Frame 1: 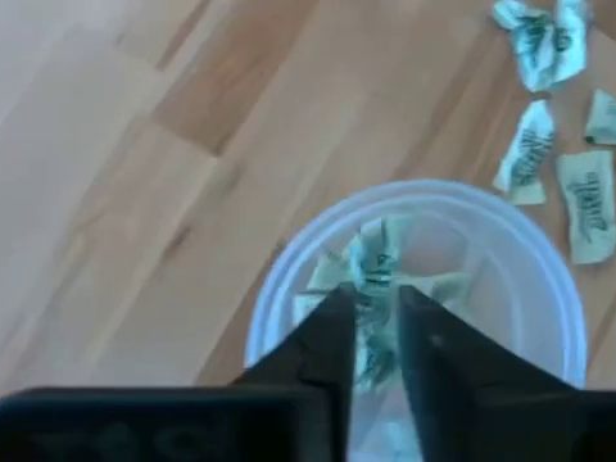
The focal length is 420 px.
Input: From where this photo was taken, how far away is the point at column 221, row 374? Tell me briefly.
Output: The camera is 20.0 centimeters from the point at column 221, row 374.
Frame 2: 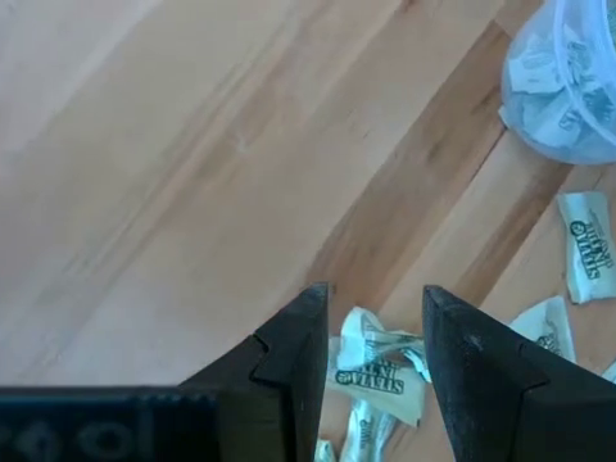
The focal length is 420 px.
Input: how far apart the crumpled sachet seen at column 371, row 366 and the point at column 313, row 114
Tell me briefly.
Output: Looks like 12.8 centimeters.
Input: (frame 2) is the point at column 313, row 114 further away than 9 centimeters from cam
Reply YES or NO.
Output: YES
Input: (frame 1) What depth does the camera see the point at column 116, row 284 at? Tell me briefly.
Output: Close to 19.9 centimeters.
